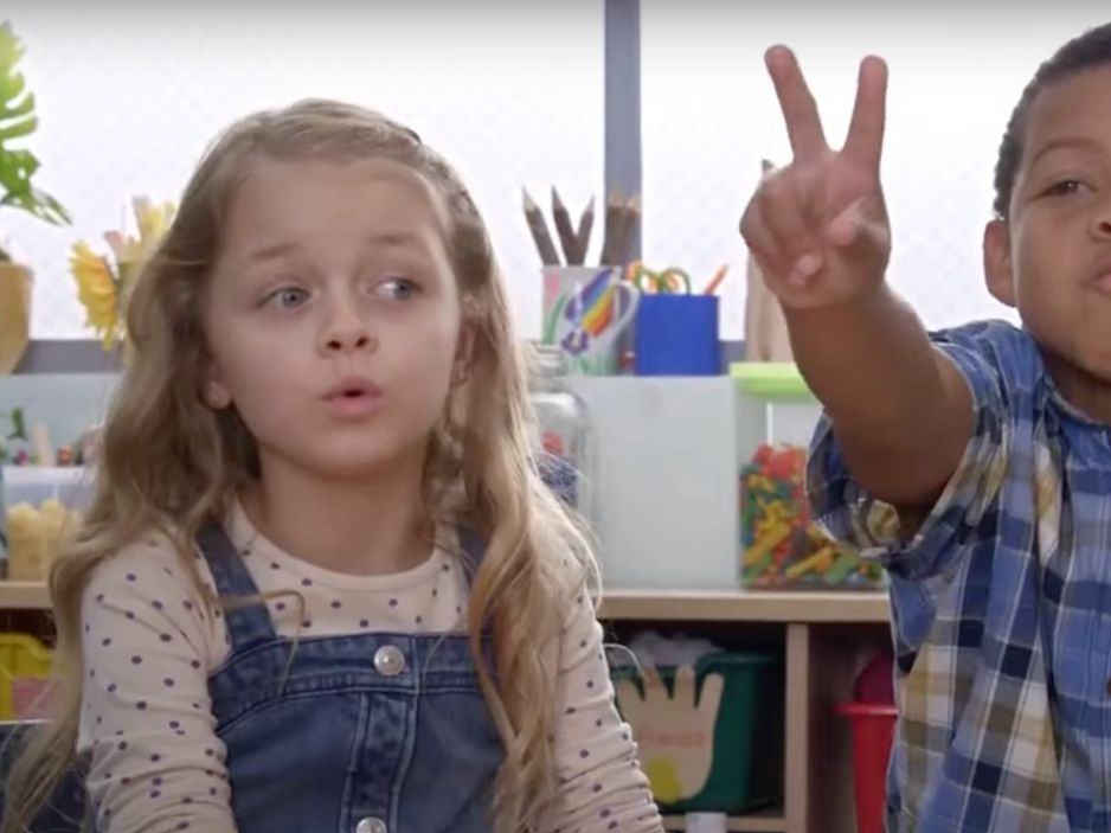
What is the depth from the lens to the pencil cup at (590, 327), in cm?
289.1
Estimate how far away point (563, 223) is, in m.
2.94
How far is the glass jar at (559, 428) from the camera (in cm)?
276.2
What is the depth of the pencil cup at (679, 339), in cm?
289.8
